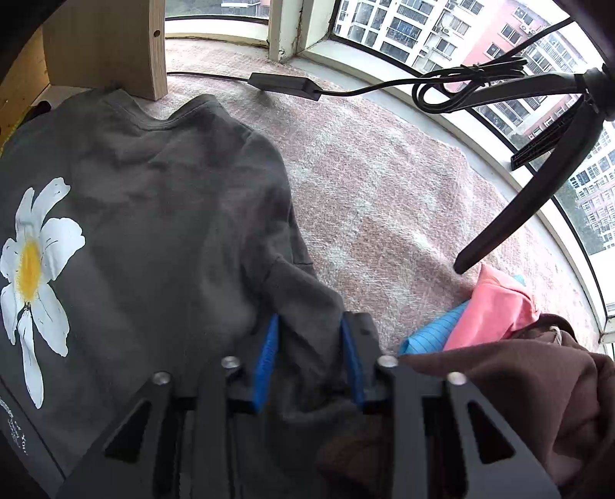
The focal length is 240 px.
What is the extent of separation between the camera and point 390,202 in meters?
0.16

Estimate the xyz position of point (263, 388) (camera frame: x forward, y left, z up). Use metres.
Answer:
(0.072, 0.015, -0.046)

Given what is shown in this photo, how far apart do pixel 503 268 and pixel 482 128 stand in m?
0.16

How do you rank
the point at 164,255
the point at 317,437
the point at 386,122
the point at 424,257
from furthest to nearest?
the point at 386,122
the point at 424,257
the point at 164,255
the point at 317,437

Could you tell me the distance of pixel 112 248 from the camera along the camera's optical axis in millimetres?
115

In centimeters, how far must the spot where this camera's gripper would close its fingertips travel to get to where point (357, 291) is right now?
3.3

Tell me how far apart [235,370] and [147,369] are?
80 millimetres

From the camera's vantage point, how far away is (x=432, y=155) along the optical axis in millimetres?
178

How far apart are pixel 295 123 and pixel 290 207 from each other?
0.08 meters

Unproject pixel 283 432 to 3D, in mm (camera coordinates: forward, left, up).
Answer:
(96, 13, -91)

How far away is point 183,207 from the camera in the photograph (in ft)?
0.43

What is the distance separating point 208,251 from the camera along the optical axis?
0.389ft

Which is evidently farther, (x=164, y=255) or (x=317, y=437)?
(x=164, y=255)

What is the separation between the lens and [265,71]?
0.18m

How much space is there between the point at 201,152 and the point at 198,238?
0.216ft

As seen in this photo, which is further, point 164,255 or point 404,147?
point 404,147

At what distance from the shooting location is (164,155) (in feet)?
0.45

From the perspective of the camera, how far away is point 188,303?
113mm

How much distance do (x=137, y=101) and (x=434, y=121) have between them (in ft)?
1.00

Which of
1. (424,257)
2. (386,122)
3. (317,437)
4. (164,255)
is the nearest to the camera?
(317,437)

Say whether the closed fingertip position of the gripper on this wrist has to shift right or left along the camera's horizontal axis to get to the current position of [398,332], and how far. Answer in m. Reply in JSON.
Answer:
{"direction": "right", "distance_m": 0.055}

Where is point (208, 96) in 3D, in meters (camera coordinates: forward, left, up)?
(0.147, 0.081, 0.130)

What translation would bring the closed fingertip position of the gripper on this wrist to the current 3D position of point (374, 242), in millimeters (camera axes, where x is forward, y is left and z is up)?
(17, -41, 45)

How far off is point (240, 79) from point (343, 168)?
136 millimetres

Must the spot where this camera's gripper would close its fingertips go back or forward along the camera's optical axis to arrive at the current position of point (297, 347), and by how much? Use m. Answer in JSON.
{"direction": "back", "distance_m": 0.021}

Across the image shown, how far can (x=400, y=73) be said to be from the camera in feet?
0.60
